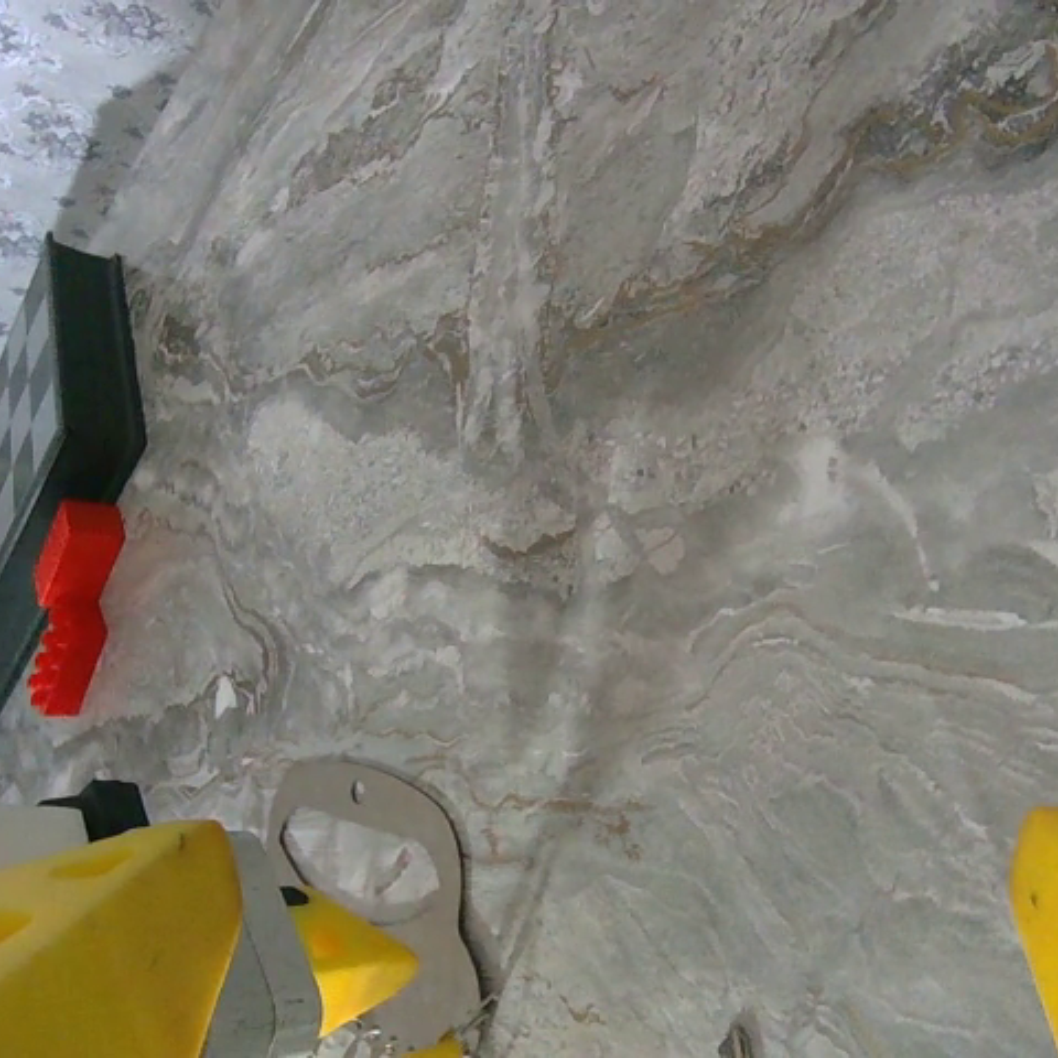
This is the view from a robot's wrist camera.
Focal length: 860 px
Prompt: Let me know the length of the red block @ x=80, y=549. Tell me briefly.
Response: Roughly 6.2 centimetres at its longest.

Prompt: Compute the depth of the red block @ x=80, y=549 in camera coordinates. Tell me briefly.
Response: The red block @ x=80, y=549 sits about 48.8 centimetres away.

